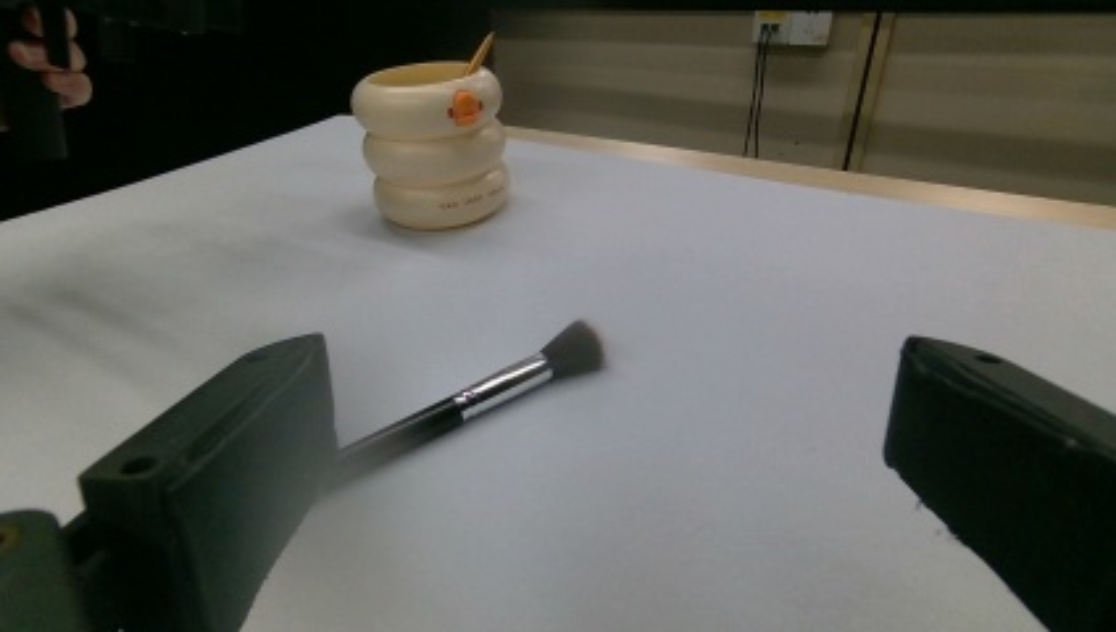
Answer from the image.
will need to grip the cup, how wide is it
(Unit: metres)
Approximately 0.095 meters.
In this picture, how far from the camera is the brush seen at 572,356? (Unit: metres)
Approximately 0.264 meters.
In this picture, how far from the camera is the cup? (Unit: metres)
Approximately 0.357 meters.
